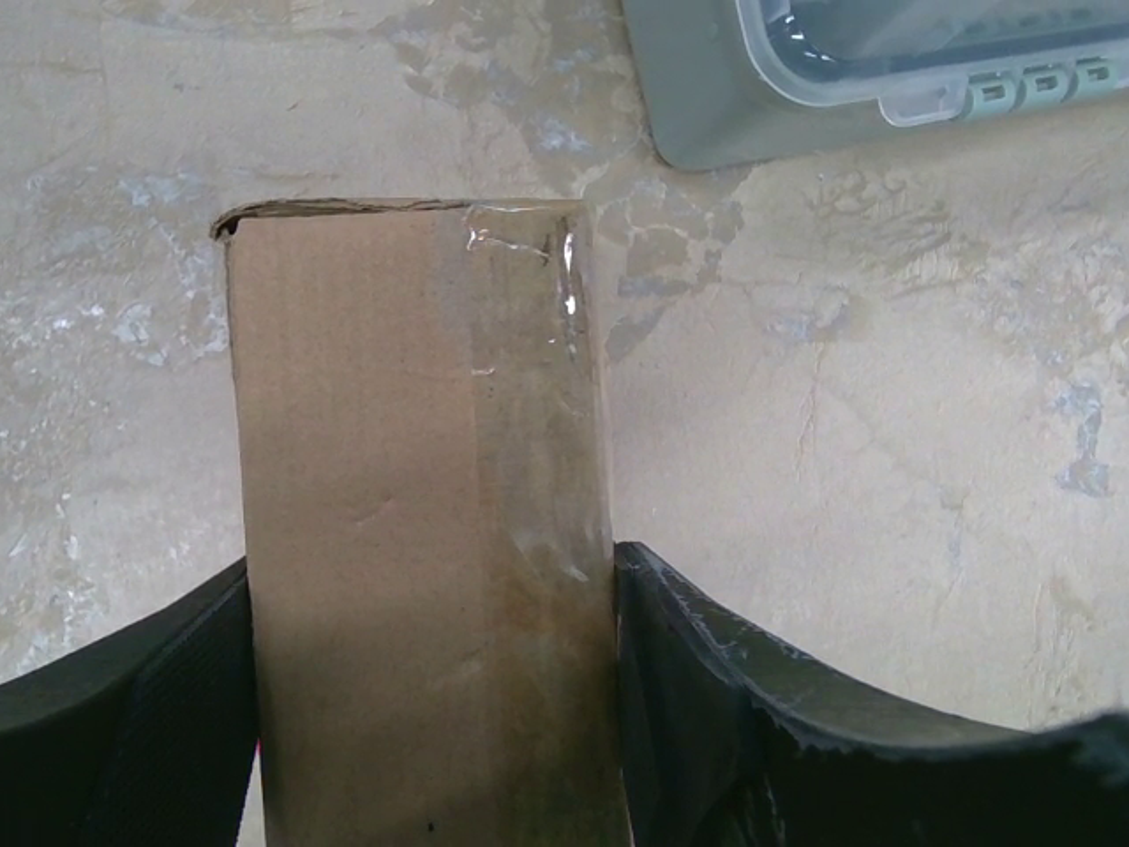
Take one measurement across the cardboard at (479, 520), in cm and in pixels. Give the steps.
Actual size ≈ 5.8 cm
Opposite edges: (247, 540), (606, 510)
Size in the image = sqrt((606 - 247)^2 + (540 - 510)^2) = 360 px
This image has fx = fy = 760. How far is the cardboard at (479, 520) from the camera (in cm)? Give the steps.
Depth = focal length * actual size / size in the image = 760 * 5.8 / 360 = 12.2 cm
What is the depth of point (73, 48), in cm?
28.5
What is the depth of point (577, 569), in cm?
12.5
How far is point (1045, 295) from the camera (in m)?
0.365
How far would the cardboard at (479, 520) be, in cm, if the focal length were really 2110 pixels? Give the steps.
Depth = focal length * actual size / size in the image = 2110 * 5.8 / 360 = 34.0 cm
